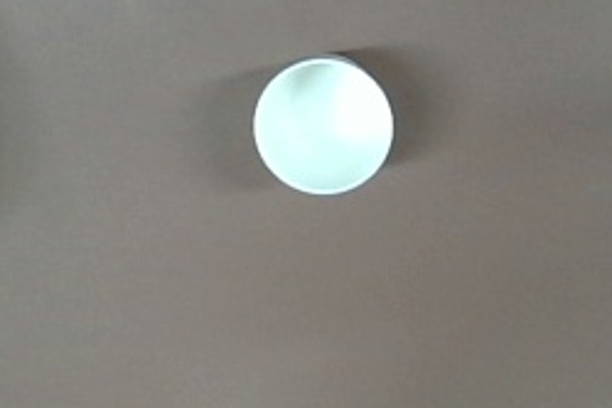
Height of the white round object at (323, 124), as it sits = 2.9 in.
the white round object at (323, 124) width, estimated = 3.1 in.
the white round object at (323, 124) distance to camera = 22.3 in.
